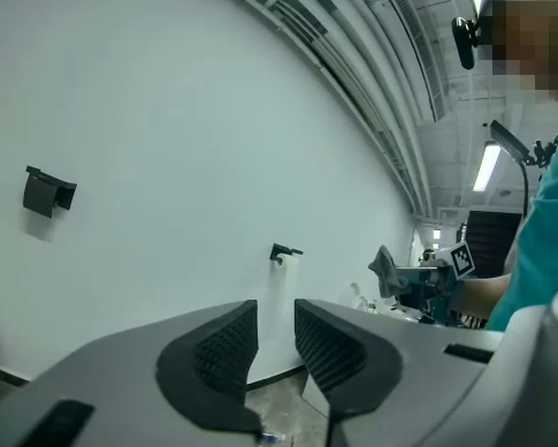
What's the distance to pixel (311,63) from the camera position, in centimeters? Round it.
106cm
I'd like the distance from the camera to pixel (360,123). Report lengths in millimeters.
1584mm
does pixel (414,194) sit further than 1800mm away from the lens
yep
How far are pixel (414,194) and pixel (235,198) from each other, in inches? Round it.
128in
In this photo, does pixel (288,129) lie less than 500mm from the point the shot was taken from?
nope
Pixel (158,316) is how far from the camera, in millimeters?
620mm
